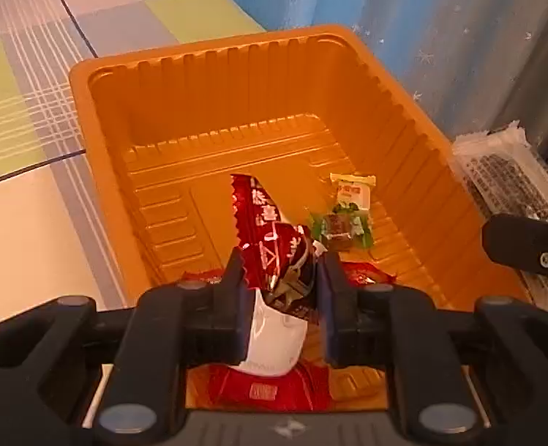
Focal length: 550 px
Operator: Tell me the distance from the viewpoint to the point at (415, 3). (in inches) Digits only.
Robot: 38.4
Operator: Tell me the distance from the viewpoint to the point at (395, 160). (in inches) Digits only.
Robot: 14.7
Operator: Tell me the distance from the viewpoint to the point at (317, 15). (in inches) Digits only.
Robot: 35.9
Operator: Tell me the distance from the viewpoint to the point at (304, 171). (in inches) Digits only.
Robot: 15.7
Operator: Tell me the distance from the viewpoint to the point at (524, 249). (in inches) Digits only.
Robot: 7.3
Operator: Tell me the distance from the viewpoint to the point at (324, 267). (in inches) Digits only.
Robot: 5.1
